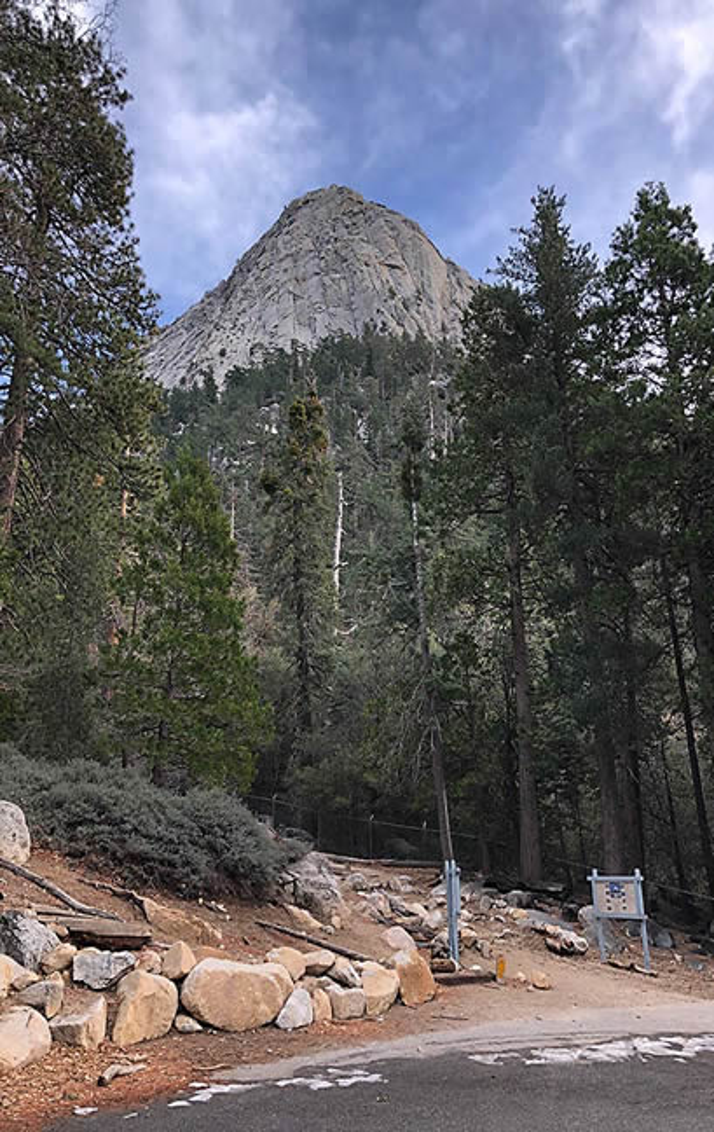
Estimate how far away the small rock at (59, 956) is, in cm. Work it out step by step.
Edge pixels: (43, 973), (75, 947)
Actual size: about 32.4 cm
Apparent size = sqrt((75 - 43)^2 + (973 - 947)^2) = 41 px
Focal length: about 680 px
Depth = focal length * actual size / apparent size = 680 * 32.4 / 41 = 537.4 cm
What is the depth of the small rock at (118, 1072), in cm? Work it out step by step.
Edge pixels: (97, 1083), (145, 1063)
Actual size: about 31.2 cm
Apparent size = sqrt((145 - 97)^2 + (1083 - 1063)^2) = 52 px
Depth = focal length * actual size / apparent size = 680 * 31.2 / 52 = 408.0 cm
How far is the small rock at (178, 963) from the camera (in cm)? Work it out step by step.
Edge pixels: (162, 975), (190, 947)
Actual size: about 31.6 cm
Apparent size = sqrt((190 - 162)^2 + (975 - 947)^2) = 40 px
Depth = focal length * actual size / apparent size = 680 * 31.6 / 40 = 537.2 cm
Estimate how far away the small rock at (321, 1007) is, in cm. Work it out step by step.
Edge pixels: (319, 987), (322, 1023)
Actual size: about 31.2 cm
Apparent size = sqrt((322 - 319)^2 + (1023 - 987)^2) = 36 px
Depth = focal length * actual size / apparent size = 680 * 31.2 / 36 = 589.3 cm
